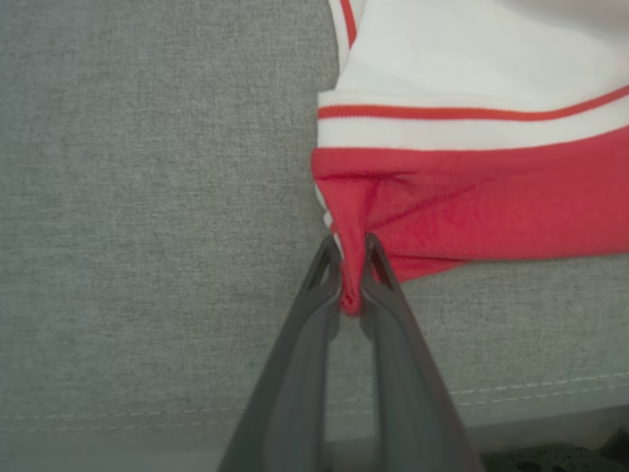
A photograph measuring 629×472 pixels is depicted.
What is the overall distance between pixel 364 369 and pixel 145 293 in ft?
0.27

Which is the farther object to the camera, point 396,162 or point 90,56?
point 90,56

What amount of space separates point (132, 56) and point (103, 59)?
0.47 inches

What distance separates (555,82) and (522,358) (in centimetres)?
10.5

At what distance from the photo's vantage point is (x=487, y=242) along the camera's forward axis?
0.11 metres

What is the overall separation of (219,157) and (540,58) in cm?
12.9

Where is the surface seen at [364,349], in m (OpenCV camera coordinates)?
(0.018, 0.040, 0.112)

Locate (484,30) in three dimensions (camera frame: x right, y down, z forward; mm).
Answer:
(66, -80, 115)

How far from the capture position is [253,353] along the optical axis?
4.49 inches

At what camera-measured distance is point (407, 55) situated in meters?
0.11

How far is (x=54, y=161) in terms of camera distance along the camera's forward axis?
0.402 ft

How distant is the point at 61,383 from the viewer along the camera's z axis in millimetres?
117

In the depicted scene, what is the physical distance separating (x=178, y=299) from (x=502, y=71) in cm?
14.6

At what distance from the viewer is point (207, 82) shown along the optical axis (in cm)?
12.3

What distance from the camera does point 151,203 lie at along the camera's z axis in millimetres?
119

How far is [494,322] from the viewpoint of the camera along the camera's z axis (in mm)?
110

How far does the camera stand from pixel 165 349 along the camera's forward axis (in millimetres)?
117

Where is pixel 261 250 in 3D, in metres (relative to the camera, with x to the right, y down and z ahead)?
(-0.018, 0.005, 0.116)

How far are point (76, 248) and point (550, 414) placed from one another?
0.18m
